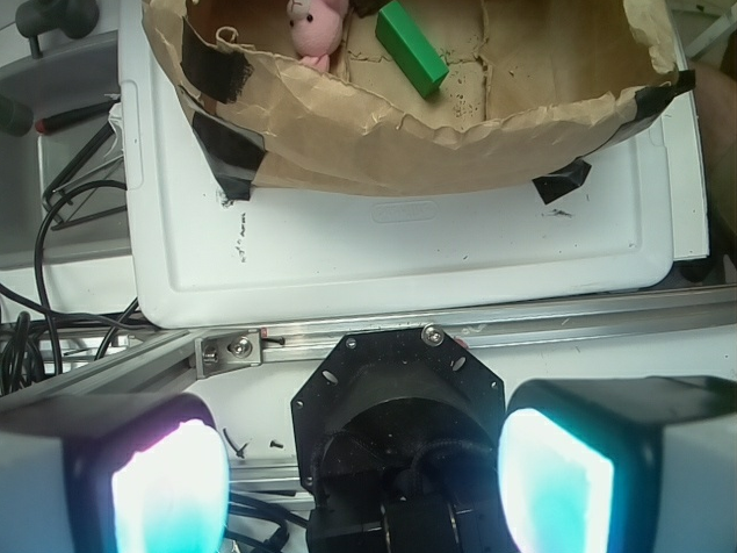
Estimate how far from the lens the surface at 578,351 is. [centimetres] Estimated at 29.5 centimeters.
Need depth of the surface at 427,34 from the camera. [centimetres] Approximately 27.3 centimeters.
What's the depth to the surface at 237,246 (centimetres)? It's about 29.1 centimeters away.
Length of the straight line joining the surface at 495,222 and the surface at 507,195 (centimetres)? They're about 2.2 centimeters apart.
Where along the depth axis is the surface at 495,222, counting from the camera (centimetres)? I'd estimate 28.7 centimeters.
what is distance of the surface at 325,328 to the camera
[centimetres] 29.7 centimeters.
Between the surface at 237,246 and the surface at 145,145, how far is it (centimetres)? Just about 11.0 centimeters.
